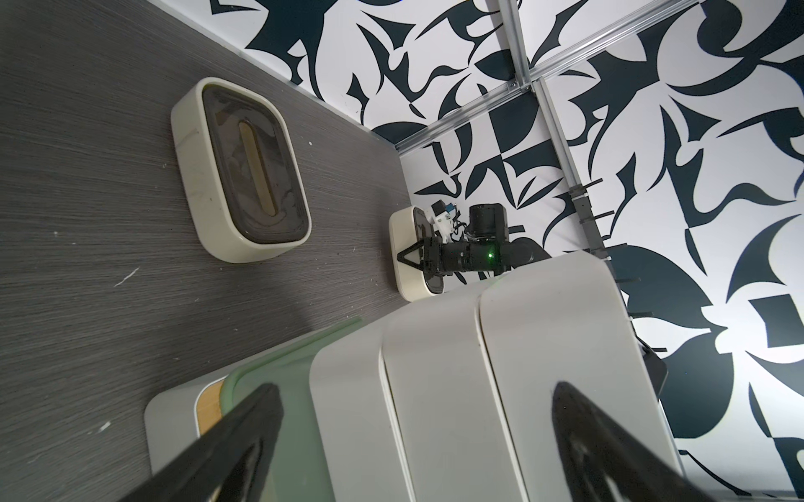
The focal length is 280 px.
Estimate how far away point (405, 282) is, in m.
0.608
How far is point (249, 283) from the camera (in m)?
0.363
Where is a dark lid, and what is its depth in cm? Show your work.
Pixel: (261, 183)
Endpoints: (237, 92), (276, 243)
Size in the image = √((276 - 237)² + (243 - 92)²) = 156 px
Real size ≈ 18.3 cm
Distance = focal length × real size / size in the image = 280 × 18.3 / 156 = 32.8 cm
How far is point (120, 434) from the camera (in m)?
0.233
